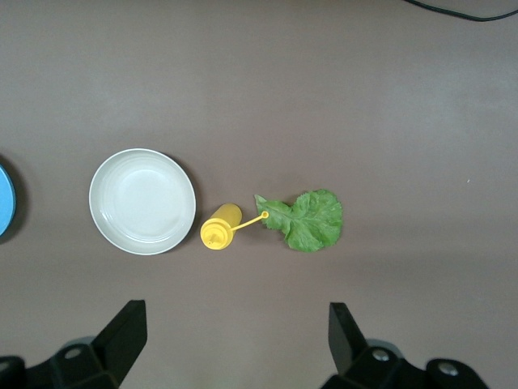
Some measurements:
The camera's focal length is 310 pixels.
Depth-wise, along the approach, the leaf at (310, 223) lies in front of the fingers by 40.7 centimeters.
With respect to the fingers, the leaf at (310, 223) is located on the right.
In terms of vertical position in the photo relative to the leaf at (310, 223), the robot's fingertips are further down.
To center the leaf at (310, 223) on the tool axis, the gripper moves 10.4 centimeters right and 3.8 centimeters down.
